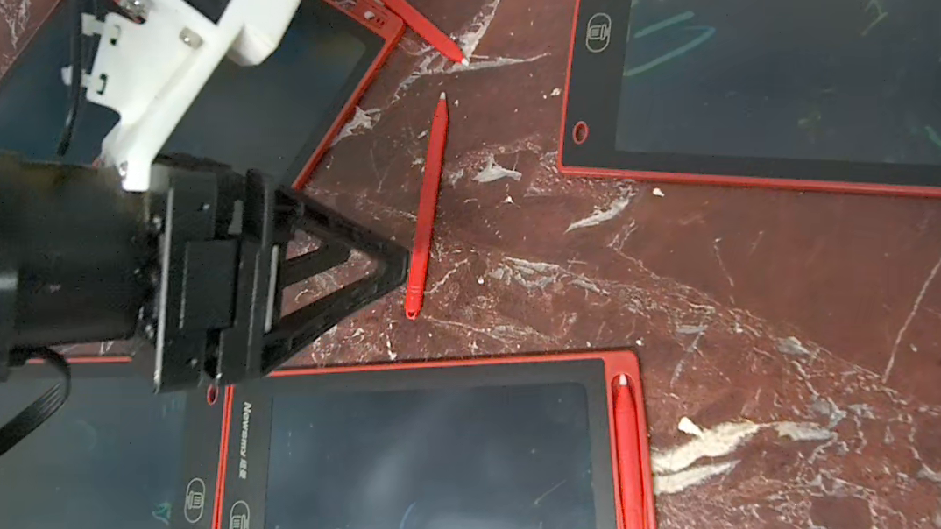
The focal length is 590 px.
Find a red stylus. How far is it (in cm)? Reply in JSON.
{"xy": [439, 121], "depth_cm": 33.1}
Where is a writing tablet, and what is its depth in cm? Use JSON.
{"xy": [848, 38], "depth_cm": 27.1}
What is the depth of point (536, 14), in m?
0.330
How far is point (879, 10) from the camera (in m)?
0.270
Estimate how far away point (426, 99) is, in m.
0.340
